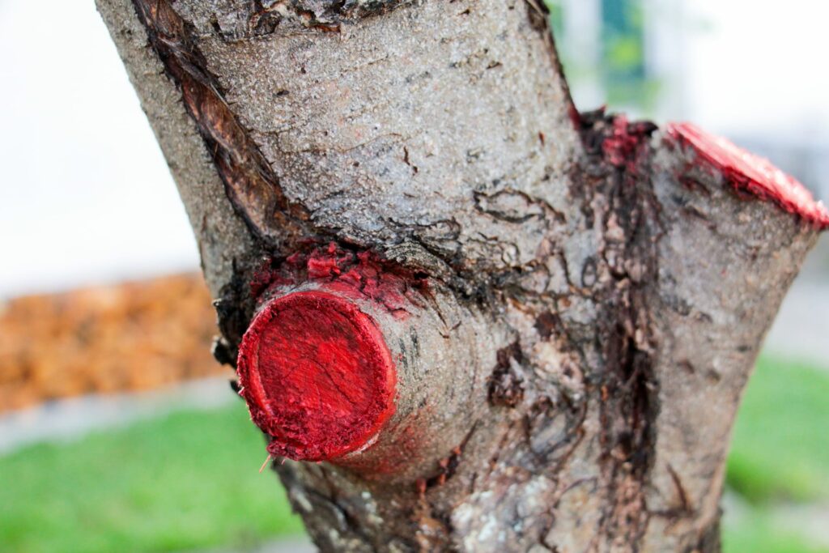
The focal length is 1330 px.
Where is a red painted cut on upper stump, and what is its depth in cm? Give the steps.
Location: (316, 376)
Opposite edges: (289, 295), (341, 455)
Span in the image = sqrt((341 - 289)**2 + (455 - 295)**2) = 168 px
Real span ~ 5.0 cm
Depth = focal length * real span / span in the image = 1330 * 5.0 / 168 = 39.6 cm
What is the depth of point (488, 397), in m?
0.44
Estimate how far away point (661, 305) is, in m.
0.47
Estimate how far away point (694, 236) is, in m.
0.46
